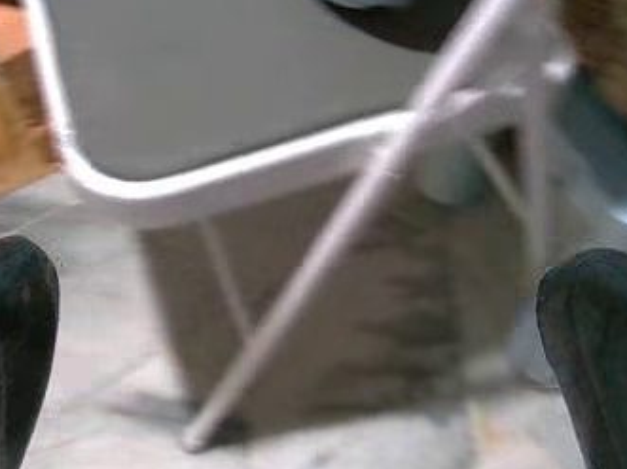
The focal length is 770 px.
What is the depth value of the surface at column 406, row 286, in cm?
89.5 cm
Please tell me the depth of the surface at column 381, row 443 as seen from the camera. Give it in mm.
798 mm
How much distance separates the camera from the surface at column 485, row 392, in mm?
822 mm
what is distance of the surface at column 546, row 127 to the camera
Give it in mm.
565 mm
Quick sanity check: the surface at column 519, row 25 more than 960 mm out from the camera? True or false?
false
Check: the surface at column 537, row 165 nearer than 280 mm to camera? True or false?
false
